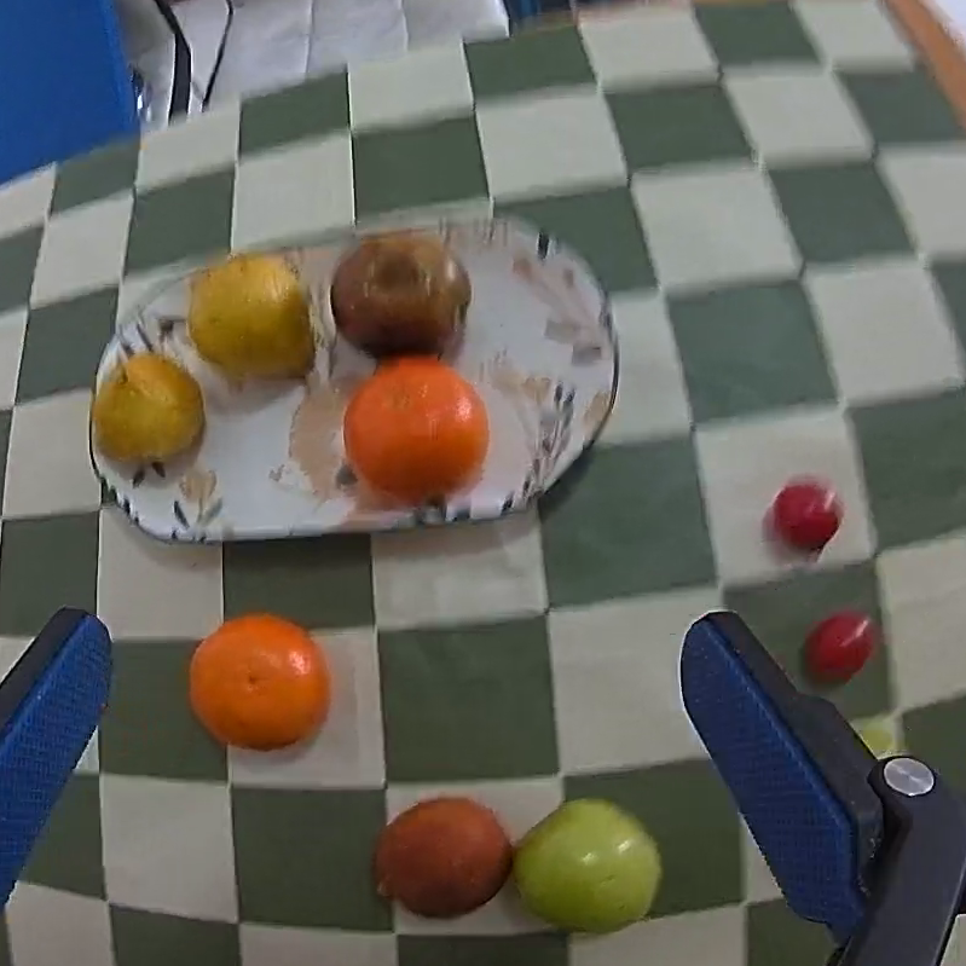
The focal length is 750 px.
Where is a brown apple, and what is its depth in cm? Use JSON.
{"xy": [401, 290], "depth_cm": 32.6}
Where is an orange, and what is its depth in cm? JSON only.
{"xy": [261, 677], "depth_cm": 29.5}
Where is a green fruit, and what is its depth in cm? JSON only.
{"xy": [590, 862], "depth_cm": 23.9}
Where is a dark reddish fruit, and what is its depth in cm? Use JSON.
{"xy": [443, 857], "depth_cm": 24.8}
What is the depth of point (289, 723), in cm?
29.3
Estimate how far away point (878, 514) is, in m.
0.293
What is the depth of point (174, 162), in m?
0.483
